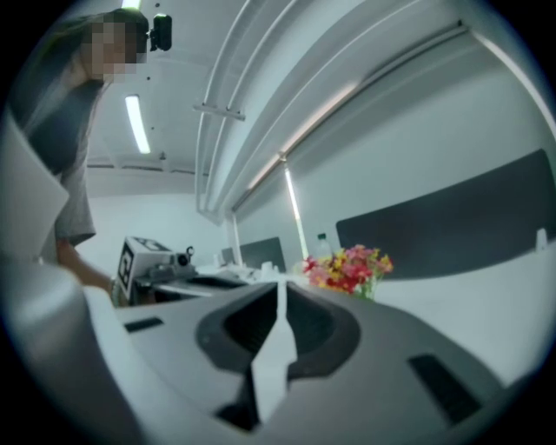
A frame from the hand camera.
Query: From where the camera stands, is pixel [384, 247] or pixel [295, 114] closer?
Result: pixel [384, 247]
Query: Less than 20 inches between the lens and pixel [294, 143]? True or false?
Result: False.
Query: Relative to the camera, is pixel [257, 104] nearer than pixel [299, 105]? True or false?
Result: False.
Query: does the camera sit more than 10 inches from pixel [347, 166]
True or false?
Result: True.
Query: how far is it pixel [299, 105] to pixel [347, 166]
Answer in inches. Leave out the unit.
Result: 22.1
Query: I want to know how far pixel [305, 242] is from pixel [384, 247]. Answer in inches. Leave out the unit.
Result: 28.3
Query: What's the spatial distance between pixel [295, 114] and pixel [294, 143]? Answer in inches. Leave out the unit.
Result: 9.6
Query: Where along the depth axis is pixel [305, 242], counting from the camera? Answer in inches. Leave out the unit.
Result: 41.4
